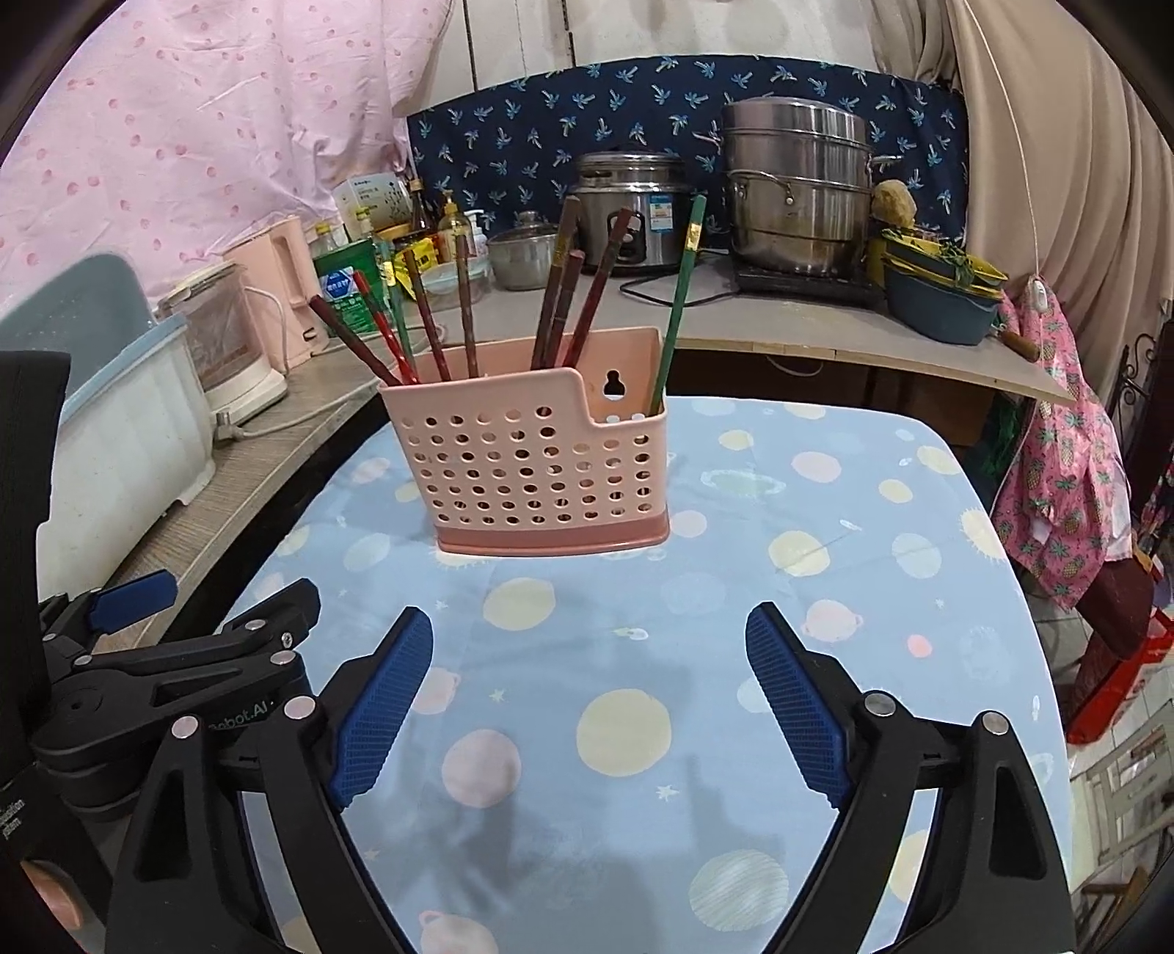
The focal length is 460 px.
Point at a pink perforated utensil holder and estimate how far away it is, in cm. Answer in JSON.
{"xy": [523, 461], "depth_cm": 29.0}
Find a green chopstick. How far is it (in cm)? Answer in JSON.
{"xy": [698, 200], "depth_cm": 24.0}
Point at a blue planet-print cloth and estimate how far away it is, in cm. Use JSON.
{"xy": [588, 783], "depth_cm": 20.5}
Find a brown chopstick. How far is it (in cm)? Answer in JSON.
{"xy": [569, 220], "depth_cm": 19.7}
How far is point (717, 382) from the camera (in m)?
0.63
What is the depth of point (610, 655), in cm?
26.6
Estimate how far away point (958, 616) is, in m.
0.23
